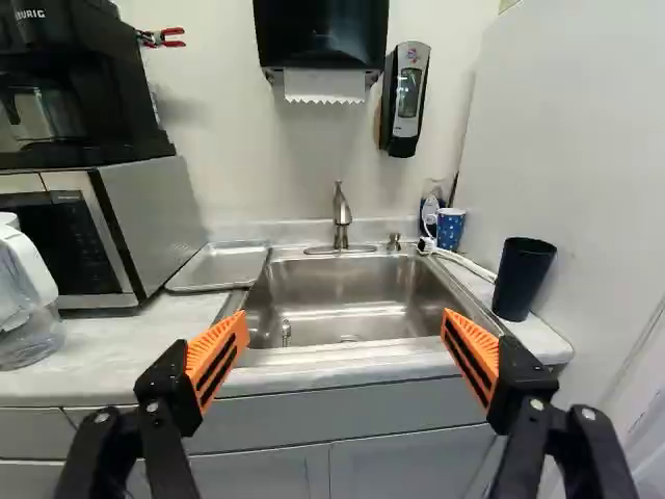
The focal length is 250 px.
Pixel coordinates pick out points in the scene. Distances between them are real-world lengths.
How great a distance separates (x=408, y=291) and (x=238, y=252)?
62.7cm

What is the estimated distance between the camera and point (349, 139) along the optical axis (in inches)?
33.11

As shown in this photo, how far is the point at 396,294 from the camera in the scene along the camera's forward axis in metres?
0.907

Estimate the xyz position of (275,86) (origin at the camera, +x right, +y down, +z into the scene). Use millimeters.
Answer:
(-201, -523, 746)

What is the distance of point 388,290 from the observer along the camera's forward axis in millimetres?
902

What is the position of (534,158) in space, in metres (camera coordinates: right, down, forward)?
(0.428, -0.224, 0.545)

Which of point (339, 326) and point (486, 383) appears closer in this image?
point (486, 383)

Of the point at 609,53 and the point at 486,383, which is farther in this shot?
the point at 609,53

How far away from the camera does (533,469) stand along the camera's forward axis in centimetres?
8.1

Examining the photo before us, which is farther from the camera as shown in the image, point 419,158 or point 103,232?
point 419,158

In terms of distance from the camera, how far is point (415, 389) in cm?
47.1

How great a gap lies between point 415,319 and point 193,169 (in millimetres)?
893

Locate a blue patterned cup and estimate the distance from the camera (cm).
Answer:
(449,230), 82.3 cm

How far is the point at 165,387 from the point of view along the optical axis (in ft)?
0.345

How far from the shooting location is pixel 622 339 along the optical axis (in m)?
0.384

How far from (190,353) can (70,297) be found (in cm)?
65.2

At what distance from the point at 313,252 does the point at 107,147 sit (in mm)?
580

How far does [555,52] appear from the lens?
1.562ft
